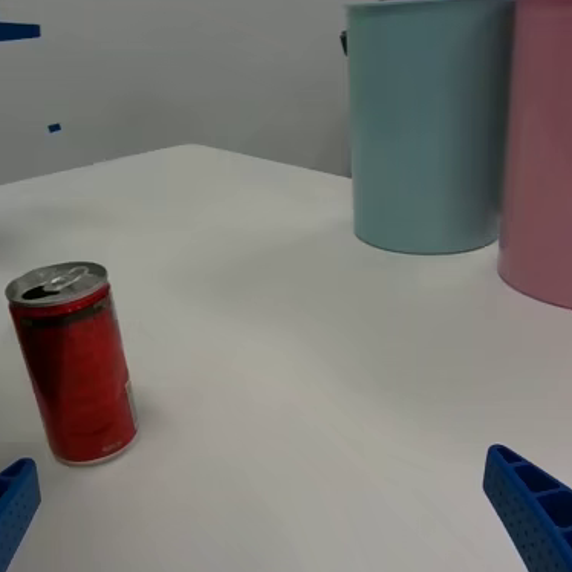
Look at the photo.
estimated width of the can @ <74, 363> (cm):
5.0
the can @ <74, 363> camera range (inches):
12.0
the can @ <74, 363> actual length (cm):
11.0
